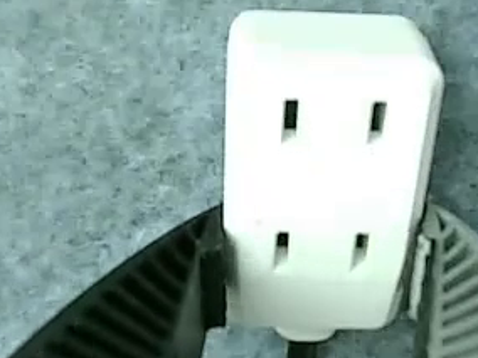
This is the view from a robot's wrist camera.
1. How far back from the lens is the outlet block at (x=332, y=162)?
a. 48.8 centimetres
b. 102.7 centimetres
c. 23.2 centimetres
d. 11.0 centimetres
d
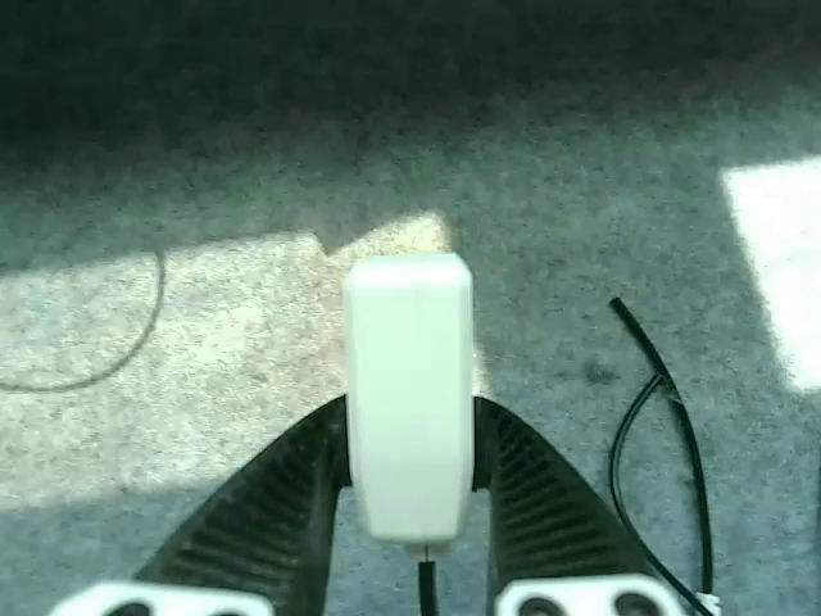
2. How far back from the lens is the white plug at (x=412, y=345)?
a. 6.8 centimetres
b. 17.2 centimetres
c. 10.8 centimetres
c
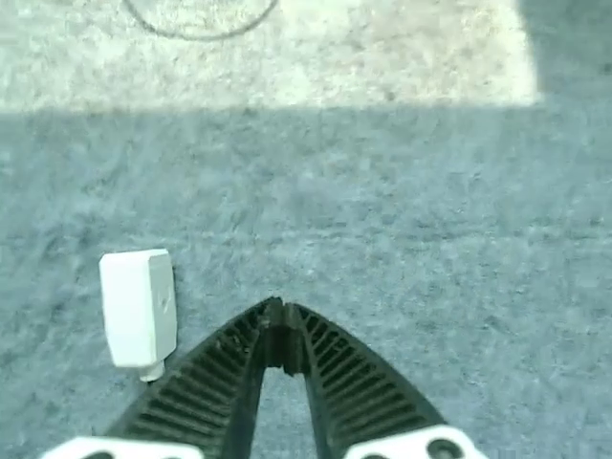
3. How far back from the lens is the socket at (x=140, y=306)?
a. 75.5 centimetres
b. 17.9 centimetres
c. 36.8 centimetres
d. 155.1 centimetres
b
